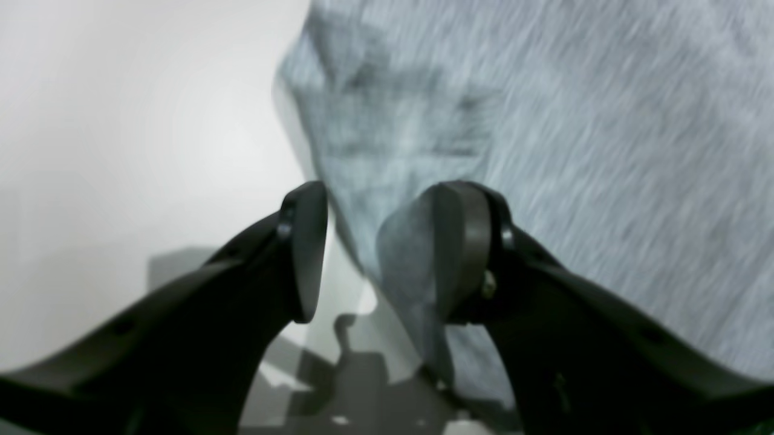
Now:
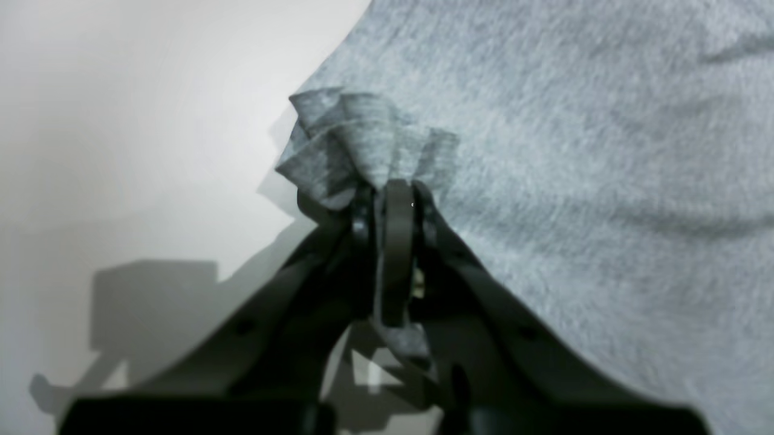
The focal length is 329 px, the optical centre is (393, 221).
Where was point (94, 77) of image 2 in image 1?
out of view
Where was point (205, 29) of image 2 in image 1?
out of view
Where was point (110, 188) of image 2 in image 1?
out of view
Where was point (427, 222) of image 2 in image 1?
on the gripper
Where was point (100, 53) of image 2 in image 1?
out of view
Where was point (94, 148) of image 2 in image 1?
out of view
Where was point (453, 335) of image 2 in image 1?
on the gripper
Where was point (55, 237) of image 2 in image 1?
out of view
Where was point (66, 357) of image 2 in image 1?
out of view
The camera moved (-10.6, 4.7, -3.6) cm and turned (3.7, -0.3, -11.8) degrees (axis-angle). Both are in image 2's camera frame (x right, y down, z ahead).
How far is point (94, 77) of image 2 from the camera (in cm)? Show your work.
Match in image 1: out of view, so can't triangulate
Depth ≈ 14.9 cm
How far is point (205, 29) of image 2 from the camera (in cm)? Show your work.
Match in image 1: out of view, so can't triangulate
Depth ≈ 15.7 cm
